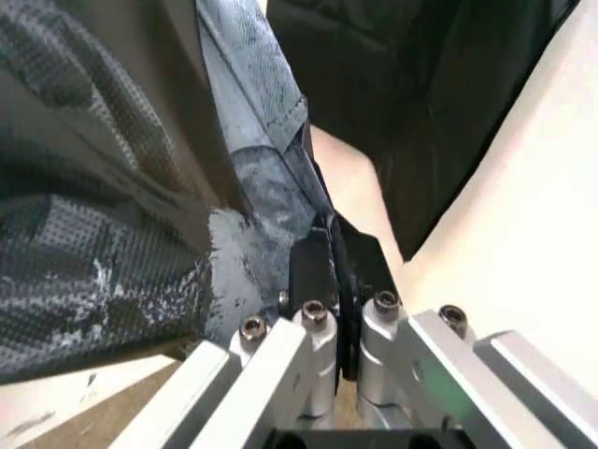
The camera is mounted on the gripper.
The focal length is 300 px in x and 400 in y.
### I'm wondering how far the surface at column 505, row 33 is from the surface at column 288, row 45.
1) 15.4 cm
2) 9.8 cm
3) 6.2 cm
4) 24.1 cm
4) 24.1 cm

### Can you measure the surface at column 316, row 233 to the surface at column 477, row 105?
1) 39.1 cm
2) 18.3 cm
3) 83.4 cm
2) 18.3 cm

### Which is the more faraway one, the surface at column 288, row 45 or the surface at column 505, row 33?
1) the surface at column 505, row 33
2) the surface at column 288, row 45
2) the surface at column 288, row 45

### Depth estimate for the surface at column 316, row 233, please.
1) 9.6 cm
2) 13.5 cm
2) 13.5 cm

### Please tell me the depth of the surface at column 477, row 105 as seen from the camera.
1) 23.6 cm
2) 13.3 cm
1) 23.6 cm

